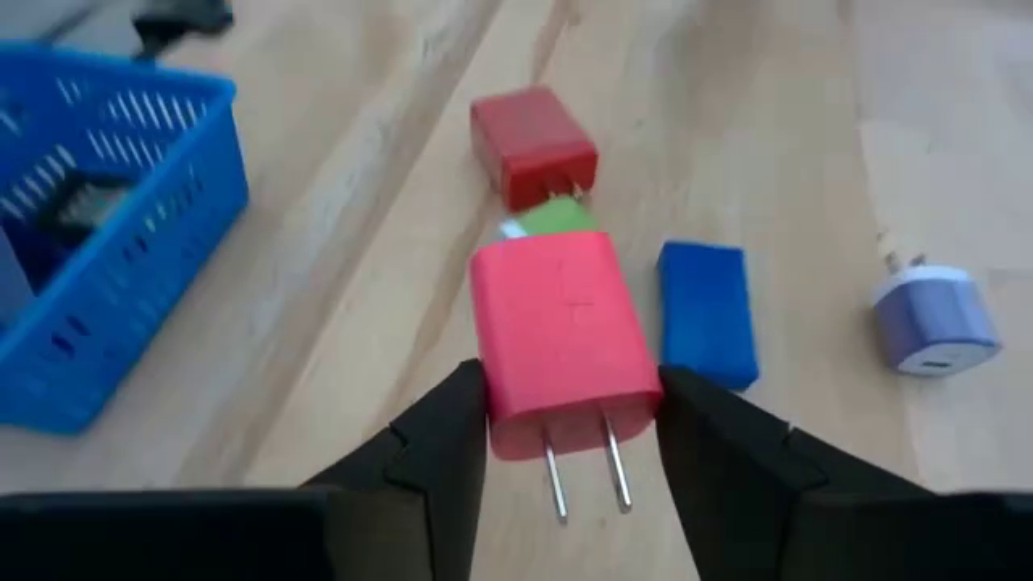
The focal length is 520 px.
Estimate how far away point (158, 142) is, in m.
0.24
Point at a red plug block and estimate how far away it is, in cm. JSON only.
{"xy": [564, 341], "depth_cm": 10.0}
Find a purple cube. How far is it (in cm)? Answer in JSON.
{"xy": [936, 317], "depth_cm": 19.5}
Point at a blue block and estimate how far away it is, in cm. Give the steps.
Location: (709, 312)
Edges: (662, 317), (751, 314)
Apparent span = sqrt((751 - 662)^2 + (317 - 314)^2) = 89 px
Actual span: about 3.6 cm
Distance from the camera = focal length * actual span / apparent span = 520 * 3.6 / 89 = 21.0 cm
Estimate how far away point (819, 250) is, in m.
0.25
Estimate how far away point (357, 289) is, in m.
0.23
